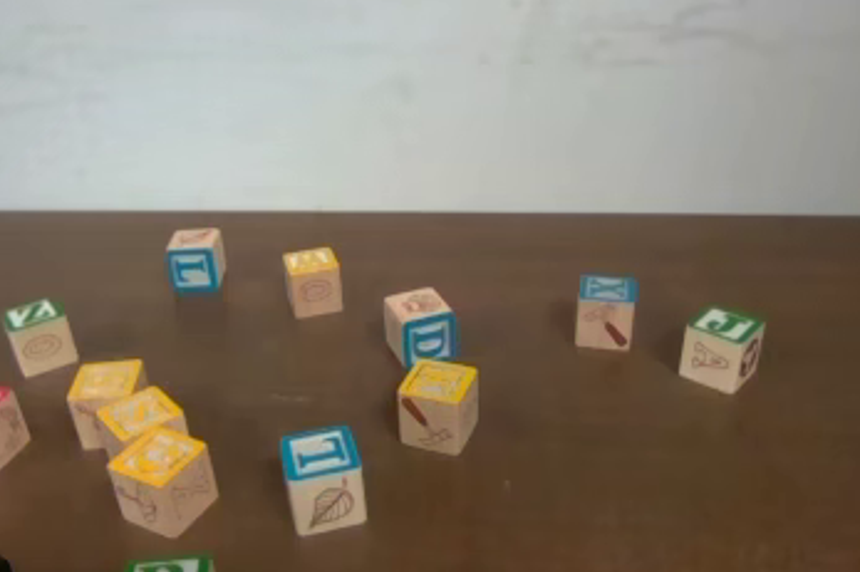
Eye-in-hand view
<question>In this picture, how far from the camera is the cube @ 318,451?</question>
<answer>About 33.7 centimetres.</answer>
<question>To grasp the cube @ 318,451, what opening width is needed?</question>
<answer>About 2.9 centimetres.</answer>
